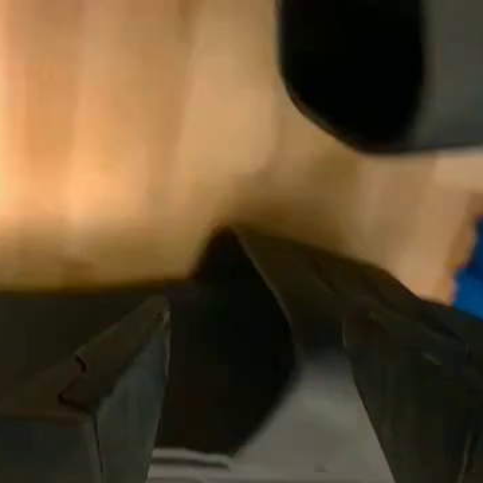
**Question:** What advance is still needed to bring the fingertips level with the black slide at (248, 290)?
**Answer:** Approx. 73 millimetres

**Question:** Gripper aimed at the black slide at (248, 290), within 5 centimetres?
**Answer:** Yes

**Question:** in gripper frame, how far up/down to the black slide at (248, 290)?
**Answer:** Down by 31 millimetres

